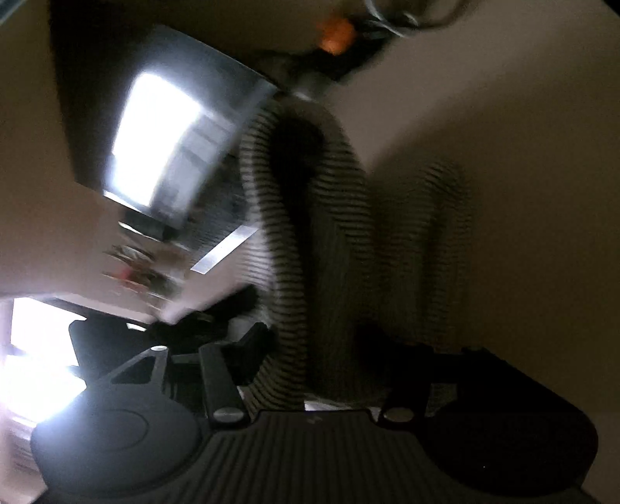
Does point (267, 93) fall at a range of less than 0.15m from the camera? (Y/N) N
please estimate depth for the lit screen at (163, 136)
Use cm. 43.1
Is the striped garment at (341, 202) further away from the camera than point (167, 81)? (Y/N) N
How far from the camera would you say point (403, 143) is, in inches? 8.9
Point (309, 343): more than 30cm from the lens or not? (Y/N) N
